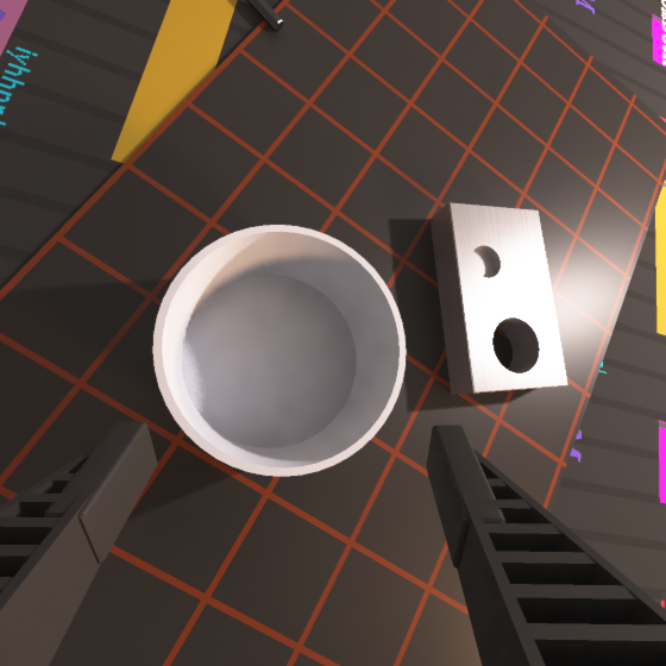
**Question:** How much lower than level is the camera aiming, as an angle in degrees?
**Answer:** 71

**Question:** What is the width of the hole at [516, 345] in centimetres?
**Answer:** 2.7

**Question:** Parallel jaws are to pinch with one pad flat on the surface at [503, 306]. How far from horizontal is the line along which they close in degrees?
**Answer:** 90

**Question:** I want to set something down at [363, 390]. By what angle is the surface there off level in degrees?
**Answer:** 87

